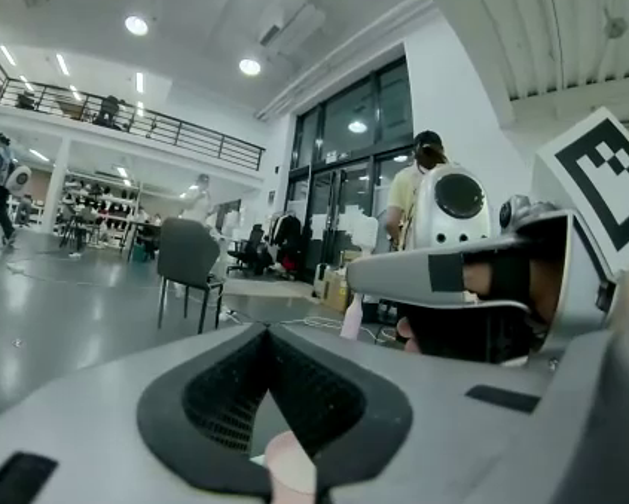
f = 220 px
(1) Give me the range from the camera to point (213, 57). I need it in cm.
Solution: 432.5 cm
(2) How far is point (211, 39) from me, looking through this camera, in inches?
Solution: 147.1 in
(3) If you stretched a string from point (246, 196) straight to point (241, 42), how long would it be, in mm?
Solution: 4575 mm
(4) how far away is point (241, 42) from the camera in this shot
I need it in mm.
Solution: 3967 mm
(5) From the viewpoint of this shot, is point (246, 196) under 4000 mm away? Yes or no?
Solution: no
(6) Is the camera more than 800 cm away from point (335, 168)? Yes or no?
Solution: no
